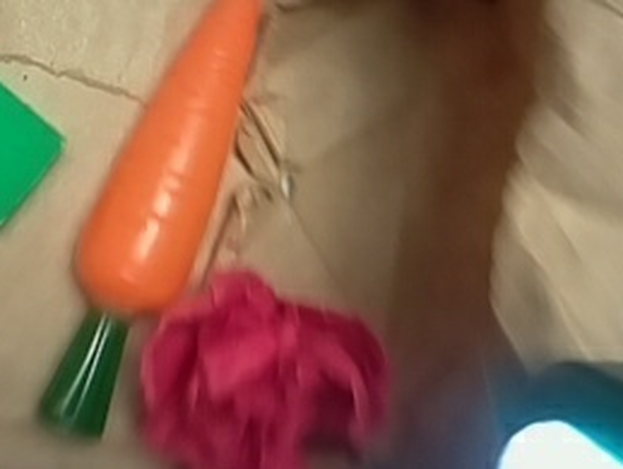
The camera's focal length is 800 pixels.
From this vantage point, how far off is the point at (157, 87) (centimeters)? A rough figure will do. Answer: Approximately 20 centimeters.
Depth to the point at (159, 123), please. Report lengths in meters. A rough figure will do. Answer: Approximately 0.20 meters.
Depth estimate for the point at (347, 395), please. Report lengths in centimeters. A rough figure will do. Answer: Approximately 18 centimeters.
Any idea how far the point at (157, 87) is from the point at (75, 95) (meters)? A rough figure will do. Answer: Approximately 0.02 meters.
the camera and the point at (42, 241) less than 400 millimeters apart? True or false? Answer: True.
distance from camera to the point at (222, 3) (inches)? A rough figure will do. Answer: Approximately 8 inches.
